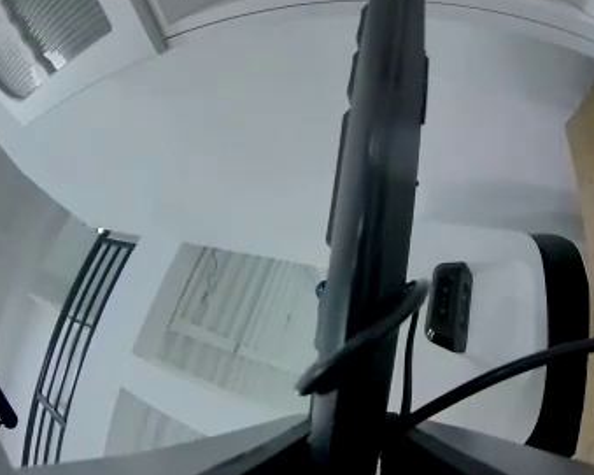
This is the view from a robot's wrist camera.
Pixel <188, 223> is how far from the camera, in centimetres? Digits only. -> 145.2
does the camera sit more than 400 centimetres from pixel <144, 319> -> no
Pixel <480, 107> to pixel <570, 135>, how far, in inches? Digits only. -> 6.7
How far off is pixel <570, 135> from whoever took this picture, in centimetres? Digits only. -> 30.3
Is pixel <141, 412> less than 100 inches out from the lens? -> yes
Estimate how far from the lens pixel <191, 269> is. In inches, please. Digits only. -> 74.7
